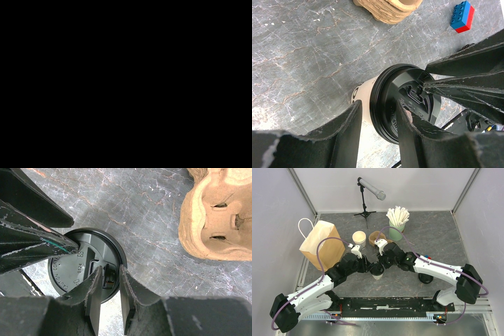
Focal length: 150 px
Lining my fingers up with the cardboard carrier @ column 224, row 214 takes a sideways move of 16 centimeters to the right.
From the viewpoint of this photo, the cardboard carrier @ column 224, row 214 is 21 centimeters away.
